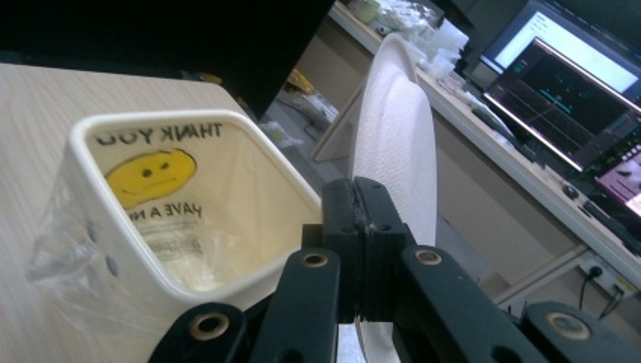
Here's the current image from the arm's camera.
The spot at pixel (566,43) is further than the spot at pixel (319,176) by how much, in feet? A rough figure will do. 3 feet.
In terms of distance from the camera, by what margin does the spot at pixel (481,41) exceed the spot at pixel (579,254), in feet? A rough figure will do. 8 feet.
Estimate the depth separation of the spot at pixel (472,27) relative to the spot at pixel (593,301). Report lengths in feet. A rough figure will do. 8 feet.
